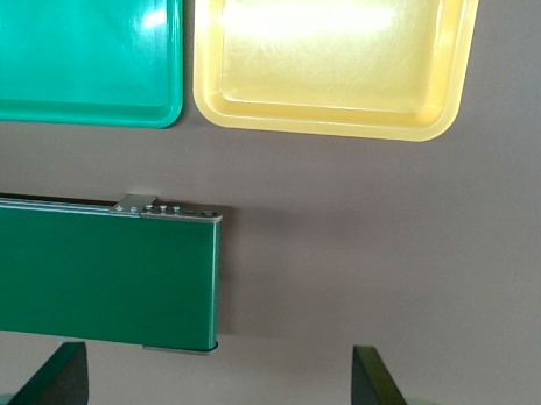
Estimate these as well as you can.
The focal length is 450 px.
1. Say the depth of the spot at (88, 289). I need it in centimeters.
Estimated at 47.8 cm.
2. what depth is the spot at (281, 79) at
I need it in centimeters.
Maybe 47.2 cm.
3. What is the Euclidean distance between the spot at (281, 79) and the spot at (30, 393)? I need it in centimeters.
Looks like 40.6 cm.
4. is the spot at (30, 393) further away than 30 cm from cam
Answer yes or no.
No
